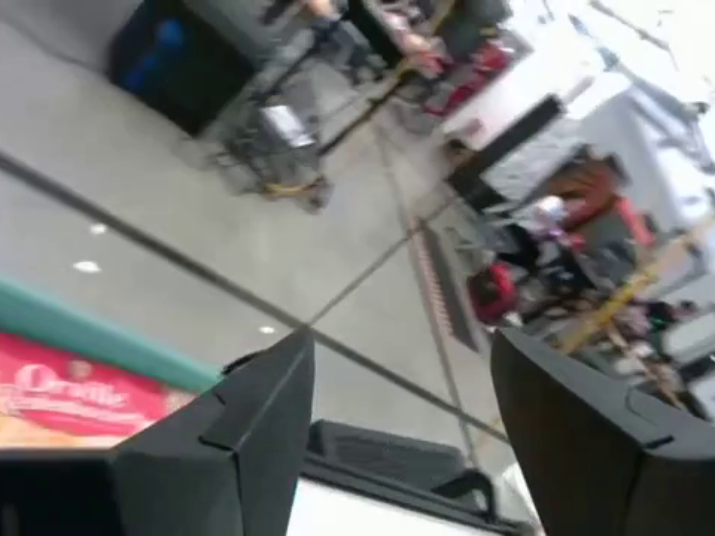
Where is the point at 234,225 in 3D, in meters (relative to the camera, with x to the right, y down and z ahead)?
(-0.552, -0.191, 2.179)

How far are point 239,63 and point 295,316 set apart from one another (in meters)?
1.127

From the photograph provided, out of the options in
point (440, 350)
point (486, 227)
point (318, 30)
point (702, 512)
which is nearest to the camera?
point (702, 512)

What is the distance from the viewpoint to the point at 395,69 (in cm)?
245.6

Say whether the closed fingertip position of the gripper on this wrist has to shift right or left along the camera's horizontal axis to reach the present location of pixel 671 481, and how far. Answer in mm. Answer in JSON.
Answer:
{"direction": "right", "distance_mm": 24}

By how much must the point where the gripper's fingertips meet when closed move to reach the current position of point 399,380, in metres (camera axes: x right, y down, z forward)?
(0.208, 0.560, 2.376)

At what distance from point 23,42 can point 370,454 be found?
1.978 m

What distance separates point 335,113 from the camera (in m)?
3.406

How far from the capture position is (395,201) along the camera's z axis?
4.166 metres

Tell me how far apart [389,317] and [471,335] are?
1086 mm

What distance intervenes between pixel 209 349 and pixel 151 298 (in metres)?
0.251

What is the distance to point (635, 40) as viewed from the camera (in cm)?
366.0

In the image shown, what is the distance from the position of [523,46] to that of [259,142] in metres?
3.077

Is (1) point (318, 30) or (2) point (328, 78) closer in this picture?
(1) point (318, 30)

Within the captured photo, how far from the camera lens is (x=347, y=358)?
225.0 cm

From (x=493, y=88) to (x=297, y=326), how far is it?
11.996 ft

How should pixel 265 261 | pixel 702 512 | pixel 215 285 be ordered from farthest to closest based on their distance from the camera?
pixel 265 261
pixel 215 285
pixel 702 512

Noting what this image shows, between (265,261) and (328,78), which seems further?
(328,78)

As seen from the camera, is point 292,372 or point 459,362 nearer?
point 292,372

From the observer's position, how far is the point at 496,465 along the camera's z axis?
271.7cm

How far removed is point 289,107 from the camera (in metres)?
3.047

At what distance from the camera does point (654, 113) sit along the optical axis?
3902mm

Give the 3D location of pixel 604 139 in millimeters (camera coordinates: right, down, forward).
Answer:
(2115, -1106, 4105)

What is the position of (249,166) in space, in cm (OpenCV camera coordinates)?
(-56.7, -53.5, 254.5)

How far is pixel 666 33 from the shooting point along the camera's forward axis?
3.395m

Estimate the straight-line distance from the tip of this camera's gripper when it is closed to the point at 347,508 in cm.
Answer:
46.5

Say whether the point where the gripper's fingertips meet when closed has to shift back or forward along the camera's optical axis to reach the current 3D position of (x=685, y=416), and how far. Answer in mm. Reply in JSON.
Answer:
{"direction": "back", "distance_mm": 45}
